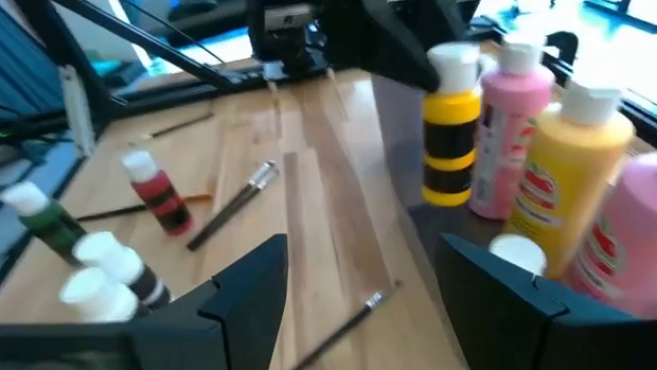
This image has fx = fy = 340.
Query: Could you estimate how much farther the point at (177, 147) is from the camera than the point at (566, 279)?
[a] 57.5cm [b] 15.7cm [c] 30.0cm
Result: c
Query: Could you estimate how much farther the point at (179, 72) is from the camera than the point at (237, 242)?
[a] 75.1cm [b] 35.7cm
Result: b
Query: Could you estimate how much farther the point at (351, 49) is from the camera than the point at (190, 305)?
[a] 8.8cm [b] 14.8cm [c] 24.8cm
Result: b
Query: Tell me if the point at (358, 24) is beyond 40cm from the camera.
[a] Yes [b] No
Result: b
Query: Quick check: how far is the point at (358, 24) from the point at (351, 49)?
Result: 1.6cm
